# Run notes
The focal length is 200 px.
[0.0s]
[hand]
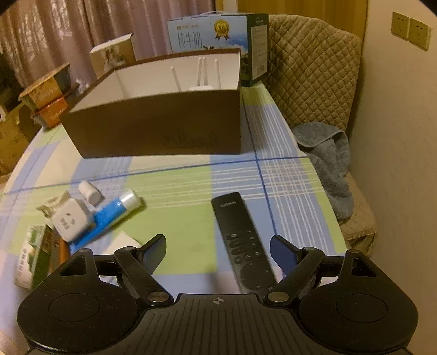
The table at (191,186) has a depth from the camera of 0.312 metres.
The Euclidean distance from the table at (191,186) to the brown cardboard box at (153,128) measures 0.115 metres.
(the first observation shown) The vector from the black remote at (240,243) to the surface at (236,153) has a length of 0.162 metres.
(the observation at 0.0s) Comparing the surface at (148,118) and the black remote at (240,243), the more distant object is the surface at (148,118).
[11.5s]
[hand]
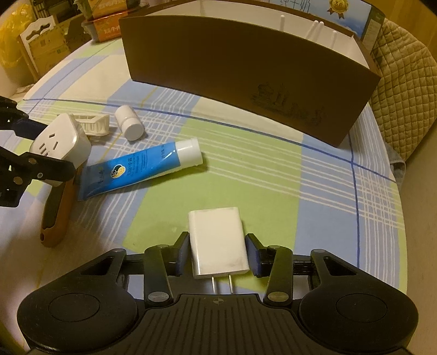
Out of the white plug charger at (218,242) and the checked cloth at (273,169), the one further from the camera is the checked cloth.
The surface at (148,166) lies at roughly 0.166 metres from the camera.
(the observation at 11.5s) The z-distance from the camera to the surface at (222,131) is 0.212 metres.
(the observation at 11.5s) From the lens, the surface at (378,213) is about 0.172 metres away.
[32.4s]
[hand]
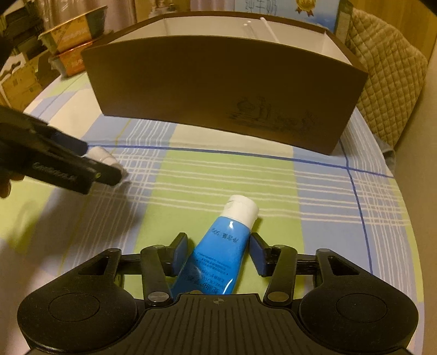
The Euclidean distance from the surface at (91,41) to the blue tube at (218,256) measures 0.595 metres.
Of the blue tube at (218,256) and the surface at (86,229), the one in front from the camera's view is the blue tube at (218,256).
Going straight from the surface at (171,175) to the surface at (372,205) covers 0.232 metres.
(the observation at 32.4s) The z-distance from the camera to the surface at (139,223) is 0.180 metres.
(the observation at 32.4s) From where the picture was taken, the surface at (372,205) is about 0.186 metres away.
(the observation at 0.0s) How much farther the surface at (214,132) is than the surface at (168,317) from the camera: 0.261 metres.
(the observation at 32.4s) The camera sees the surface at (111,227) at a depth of 0.177 metres.
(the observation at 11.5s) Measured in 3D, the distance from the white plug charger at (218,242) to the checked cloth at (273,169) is 0.103 metres.
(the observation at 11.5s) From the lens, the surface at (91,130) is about 0.187 metres away.
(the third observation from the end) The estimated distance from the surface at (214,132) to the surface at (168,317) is 0.288 metres.
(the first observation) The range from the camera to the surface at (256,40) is 0.423 metres.
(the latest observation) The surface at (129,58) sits 0.185 metres from the camera.
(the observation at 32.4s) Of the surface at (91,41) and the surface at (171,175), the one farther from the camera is the surface at (91,41).
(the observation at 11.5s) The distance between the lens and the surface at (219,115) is 0.224 metres.
